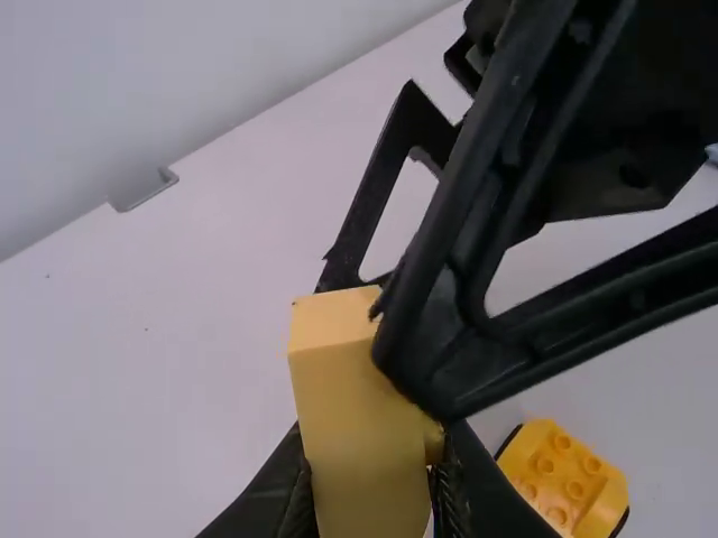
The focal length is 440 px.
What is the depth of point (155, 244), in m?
0.380
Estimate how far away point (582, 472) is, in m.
0.219
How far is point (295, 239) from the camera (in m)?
0.369
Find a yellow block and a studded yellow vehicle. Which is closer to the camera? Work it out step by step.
Yellow block: pixel (360, 425), depth ≈ 6.4 cm
Studded yellow vehicle: pixel (562, 482), depth ≈ 21.6 cm
Compare the depths: 6.4 < 21.6
Answer: yellow block
